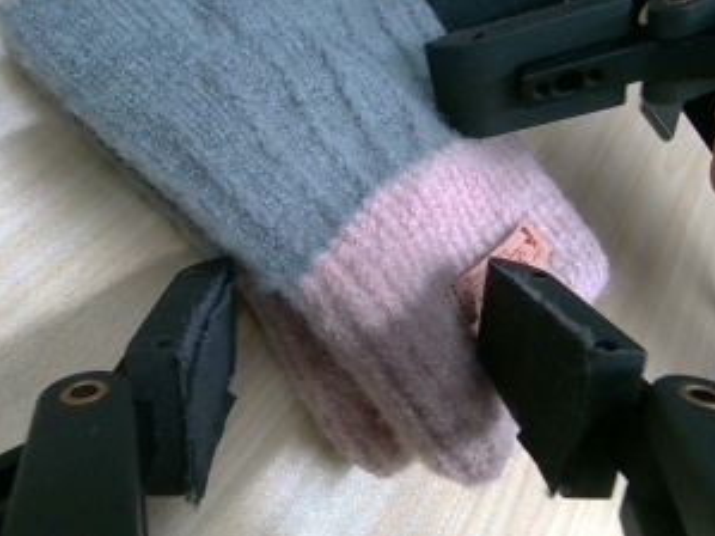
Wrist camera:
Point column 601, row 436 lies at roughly 7.4 cm from the camera.
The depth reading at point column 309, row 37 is 11.4 cm.
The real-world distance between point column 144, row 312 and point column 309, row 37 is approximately 6.9 cm.
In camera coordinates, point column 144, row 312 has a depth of 9.9 cm.
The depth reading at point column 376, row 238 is 10.7 cm.
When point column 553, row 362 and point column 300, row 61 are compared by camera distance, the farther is point column 300, row 61.
